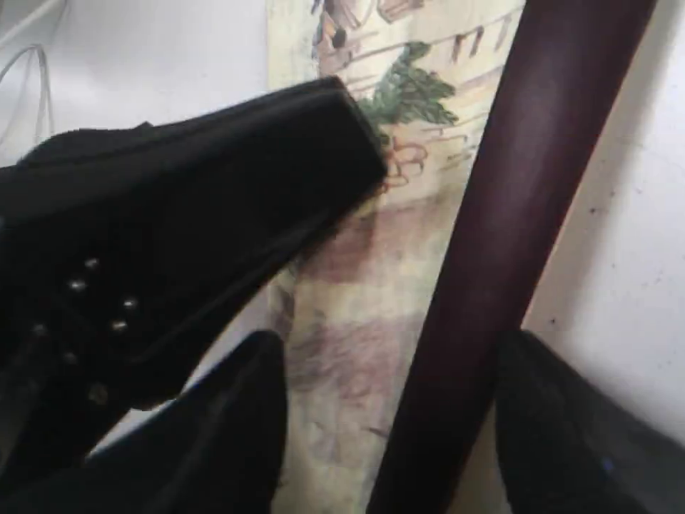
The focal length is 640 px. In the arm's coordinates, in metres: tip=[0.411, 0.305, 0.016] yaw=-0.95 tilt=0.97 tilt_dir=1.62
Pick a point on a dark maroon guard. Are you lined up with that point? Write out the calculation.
Dark maroon guard: pixel (579, 34)
Spot straight below the gripper: (451, 375)
Gap right in the picture ≈ 0.030 m
Gap up in the picture ≈ 0.064 m
Picture right, in the arm's axes = (cos(yaw), sin(yaw)) = (cos(-0.95), sin(-0.95)) = (0.582, -0.813)
Picture up, in the arm's axes = (-sin(yaw), cos(yaw)) = (0.813, 0.582)
Move = gap right × picture right + gap up × picture up = 0.030 × (0.582, -0.813) + 0.064 × (0.813, 0.582) = (0.069, 0.013) m
Goal = tip + move = (0.411, 0.305) + (0.069, 0.013) = (0.480, 0.318) m
Length of the move = √(0.069² + 0.013²) = 0.070 m
Lined up (within 0.02 m)? 0.070 ≥ 0.02, so no
